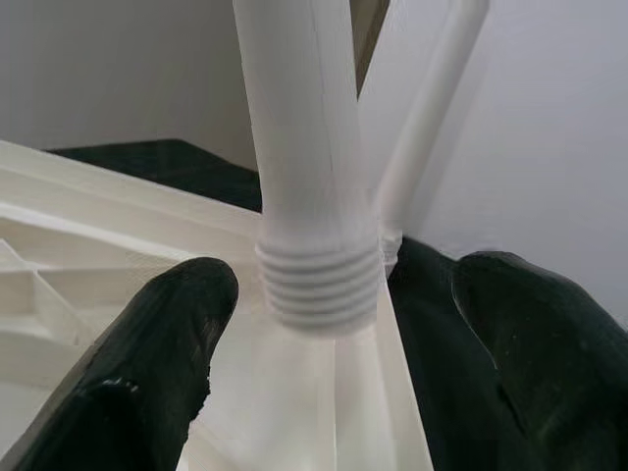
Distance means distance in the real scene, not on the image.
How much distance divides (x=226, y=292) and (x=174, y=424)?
0.030 m

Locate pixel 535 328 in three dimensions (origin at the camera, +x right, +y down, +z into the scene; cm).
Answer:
(4.0, 1.8, 7.1)

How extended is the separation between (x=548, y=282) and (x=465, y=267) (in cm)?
2.4

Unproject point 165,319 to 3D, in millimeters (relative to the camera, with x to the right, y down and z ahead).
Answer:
(-26, 15, 68)

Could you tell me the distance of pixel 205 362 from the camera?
0.080 m

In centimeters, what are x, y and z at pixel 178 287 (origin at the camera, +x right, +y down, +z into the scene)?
(-2.6, 1.1, 7.5)

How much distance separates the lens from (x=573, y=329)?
6.5 cm

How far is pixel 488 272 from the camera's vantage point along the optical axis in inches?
3.48

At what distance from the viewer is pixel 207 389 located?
8.3cm

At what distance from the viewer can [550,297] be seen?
2.81 inches

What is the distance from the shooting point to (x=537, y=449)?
0.224 feet

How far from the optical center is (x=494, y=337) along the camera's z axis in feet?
0.276

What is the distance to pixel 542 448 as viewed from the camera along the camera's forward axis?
0.068 metres

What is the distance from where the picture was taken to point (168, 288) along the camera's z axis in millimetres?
74
